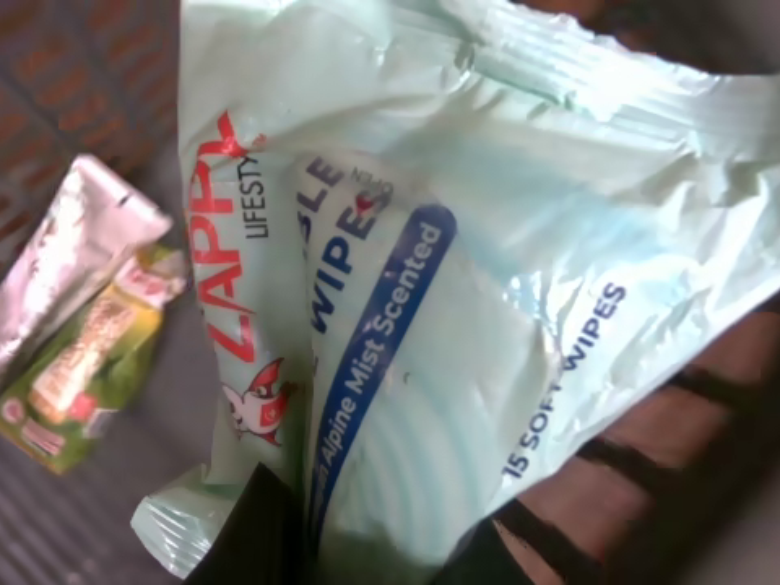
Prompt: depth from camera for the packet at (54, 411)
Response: It's 289 millimeters away.

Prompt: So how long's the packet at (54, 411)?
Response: I make the packet at (54, 411) about 139 millimeters.

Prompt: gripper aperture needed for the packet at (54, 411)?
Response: That'd be about 54 millimeters.

